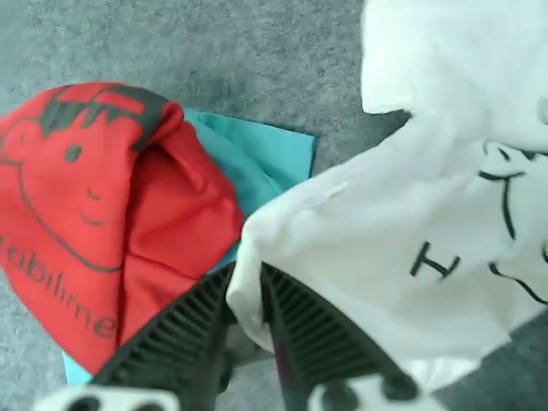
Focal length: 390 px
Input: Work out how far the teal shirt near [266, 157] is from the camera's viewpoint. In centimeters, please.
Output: roughly 28.3 centimeters
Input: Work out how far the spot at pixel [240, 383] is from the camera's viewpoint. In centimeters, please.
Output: roughly 27.9 centimeters
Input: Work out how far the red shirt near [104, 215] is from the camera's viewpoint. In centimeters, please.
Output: roughly 19.8 centimeters
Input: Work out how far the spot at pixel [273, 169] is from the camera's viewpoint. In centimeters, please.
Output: roughly 28.1 centimeters
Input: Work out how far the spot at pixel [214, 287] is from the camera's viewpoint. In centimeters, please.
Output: roughly 11.7 centimeters
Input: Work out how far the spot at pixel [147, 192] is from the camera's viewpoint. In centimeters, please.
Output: roughly 20.8 centimeters
